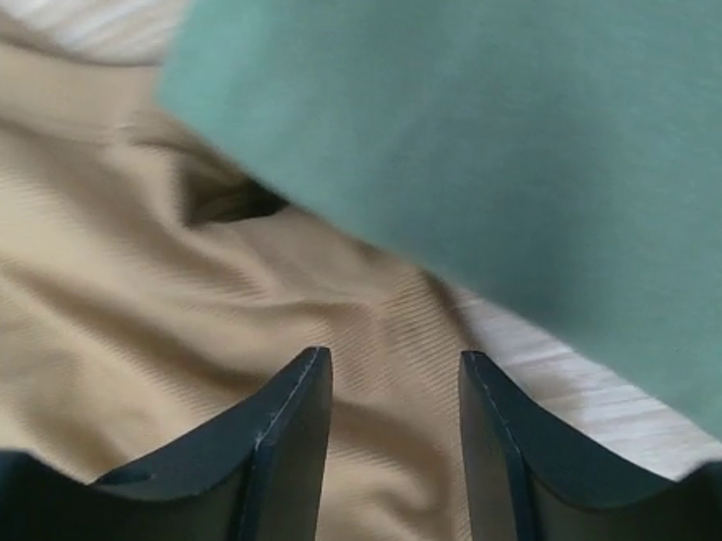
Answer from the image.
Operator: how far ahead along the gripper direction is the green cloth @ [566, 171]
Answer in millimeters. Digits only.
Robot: 38
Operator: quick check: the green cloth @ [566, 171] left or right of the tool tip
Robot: right
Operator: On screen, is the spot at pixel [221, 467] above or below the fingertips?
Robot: below
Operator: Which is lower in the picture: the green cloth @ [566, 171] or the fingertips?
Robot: the fingertips
